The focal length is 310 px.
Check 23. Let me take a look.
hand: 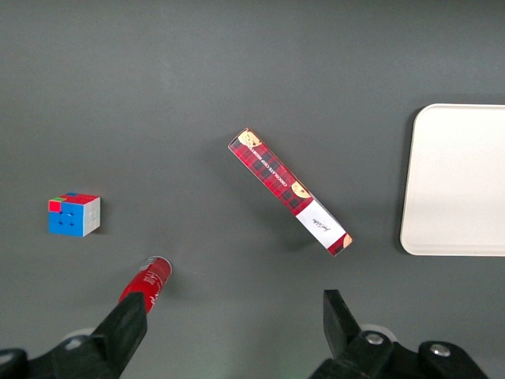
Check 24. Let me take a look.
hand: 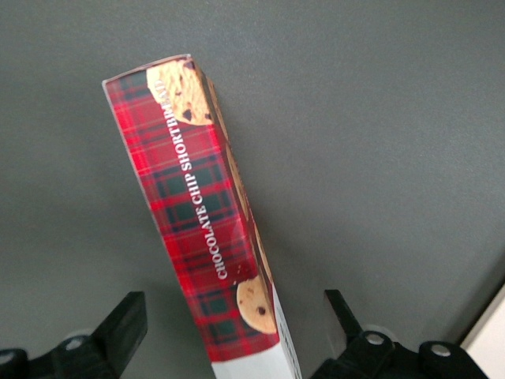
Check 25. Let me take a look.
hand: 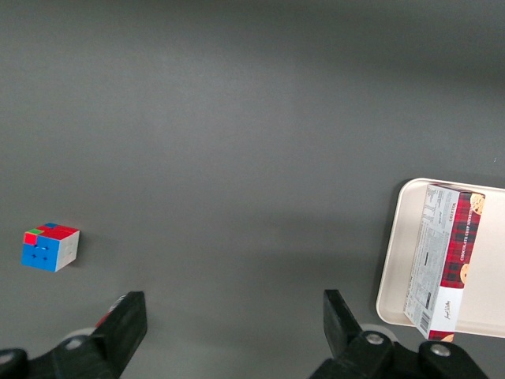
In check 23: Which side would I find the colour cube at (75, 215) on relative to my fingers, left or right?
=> left
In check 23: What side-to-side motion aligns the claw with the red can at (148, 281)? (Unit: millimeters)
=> left: 152
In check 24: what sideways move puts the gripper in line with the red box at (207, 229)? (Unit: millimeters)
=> left: 10
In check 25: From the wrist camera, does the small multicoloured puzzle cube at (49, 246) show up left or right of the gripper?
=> left
